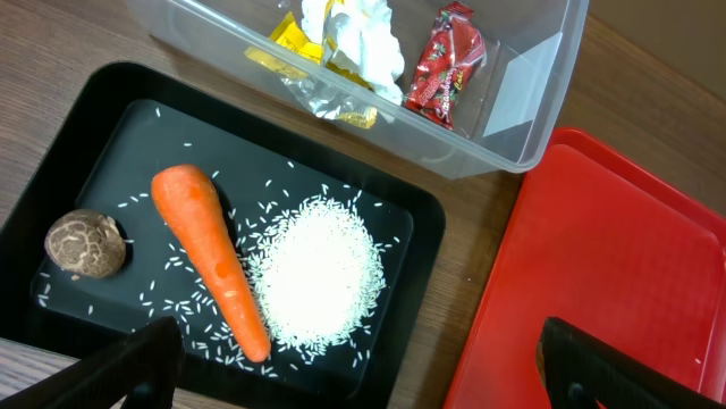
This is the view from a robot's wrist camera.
Which lies at a shorter distance from the camera: the surface at (413, 135) or the surface at (708, 201)?
The surface at (413, 135)
